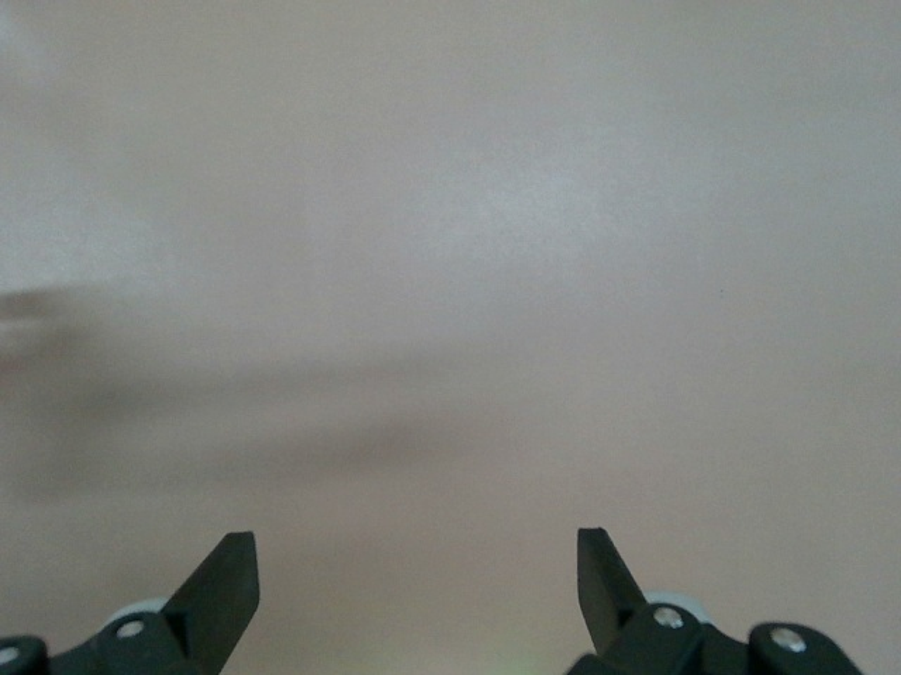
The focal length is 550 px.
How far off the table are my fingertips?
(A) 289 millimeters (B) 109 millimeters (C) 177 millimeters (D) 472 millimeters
(D)
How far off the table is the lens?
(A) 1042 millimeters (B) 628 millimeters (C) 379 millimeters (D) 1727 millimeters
(B)
